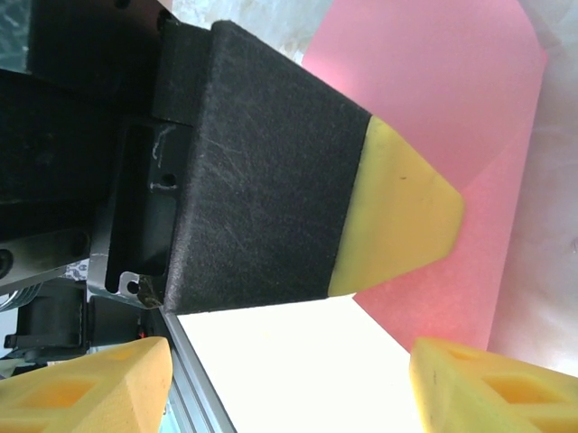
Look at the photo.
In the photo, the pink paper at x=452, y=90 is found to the right of the gripper.
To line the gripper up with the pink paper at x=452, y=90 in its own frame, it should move 0.066 m to the right and 0.057 m up.
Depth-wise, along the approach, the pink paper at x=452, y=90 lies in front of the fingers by 0.085 m.
